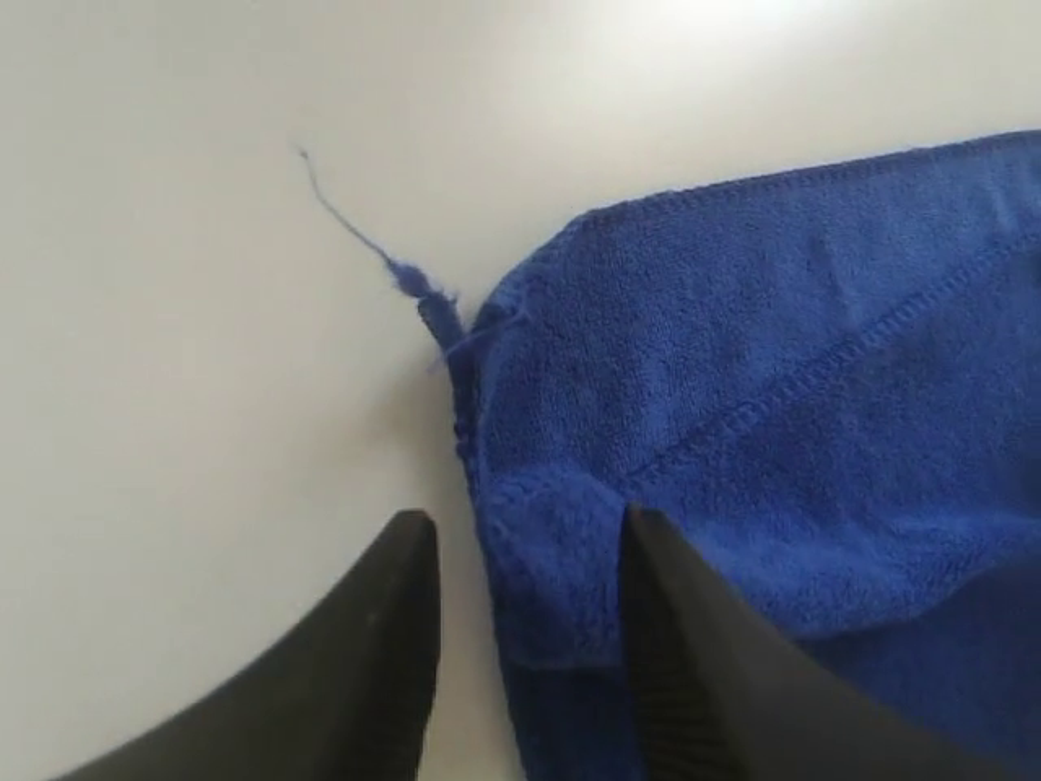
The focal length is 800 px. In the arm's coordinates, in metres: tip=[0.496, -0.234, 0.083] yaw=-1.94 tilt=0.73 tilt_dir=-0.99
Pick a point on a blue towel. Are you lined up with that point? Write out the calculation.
Blue towel: at (789, 362)
Going straight down, the gripper lands at: (374, 554)
Error right in the image: about 0.110 m
Error up in the image: about 0.051 m
Image right, in the arm's axes = (cos(yaw), sin(yaw)) = (cos(-1.94), sin(-1.94)) = (-0.361, -0.933)
Image up, in the arm's axes = (-sin(yaw), cos(yaw)) = (0.933, -0.361)
Move = error right * image right + error up * image up = 0.110 * (-0.361, -0.933) + 0.051 * (0.933, -0.361) = (0.008, -0.121) m
Goal = tip + move = (0.496, -0.234) + (0.008, -0.121) = (0.504, -0.355) m
Distance to move = sqrt(0.008^2 + (-0.121)^2) = 0.121 m
Lined up (within 0.02 m)? 0.121 >= 0.02, so no
